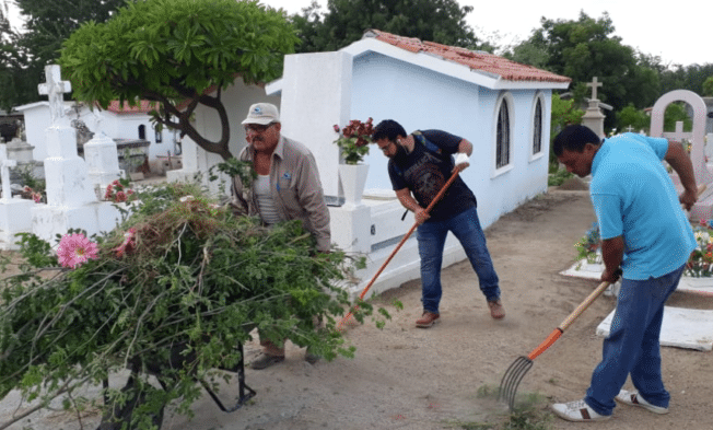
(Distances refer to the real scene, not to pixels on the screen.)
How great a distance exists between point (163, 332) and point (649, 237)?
8.05ft

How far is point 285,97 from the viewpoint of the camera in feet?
22.4

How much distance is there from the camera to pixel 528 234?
33.3ft

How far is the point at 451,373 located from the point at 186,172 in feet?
33.9

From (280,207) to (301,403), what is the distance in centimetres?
123

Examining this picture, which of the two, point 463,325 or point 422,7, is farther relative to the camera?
point 422,7

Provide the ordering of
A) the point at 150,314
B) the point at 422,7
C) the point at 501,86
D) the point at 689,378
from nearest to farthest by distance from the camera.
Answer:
the point at 150,314 < the point at 689,378 < the point at 501,86 < the point at 422,7

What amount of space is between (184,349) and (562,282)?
4.89 meters

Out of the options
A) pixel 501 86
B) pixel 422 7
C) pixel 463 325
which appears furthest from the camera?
pixel 422 7

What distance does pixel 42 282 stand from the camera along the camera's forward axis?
3189mm

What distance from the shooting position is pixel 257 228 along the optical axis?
154 inches

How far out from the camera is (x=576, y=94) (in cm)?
2937

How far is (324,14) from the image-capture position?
102 feet

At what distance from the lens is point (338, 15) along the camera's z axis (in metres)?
30.7

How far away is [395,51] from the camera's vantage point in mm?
10213

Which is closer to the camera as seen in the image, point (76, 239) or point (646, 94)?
point (76, 239)

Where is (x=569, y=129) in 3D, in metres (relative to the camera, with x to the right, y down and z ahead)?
(1.12, -0.45, 3.71)

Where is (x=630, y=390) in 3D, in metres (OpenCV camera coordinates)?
(1.73, 1.11, 4.45)

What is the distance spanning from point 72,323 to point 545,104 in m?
12.5

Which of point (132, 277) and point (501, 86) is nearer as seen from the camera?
point (132, 277)

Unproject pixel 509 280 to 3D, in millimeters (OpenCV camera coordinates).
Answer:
(1591, 686, 7328)

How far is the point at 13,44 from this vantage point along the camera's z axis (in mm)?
29141

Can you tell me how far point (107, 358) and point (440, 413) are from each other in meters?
2.02
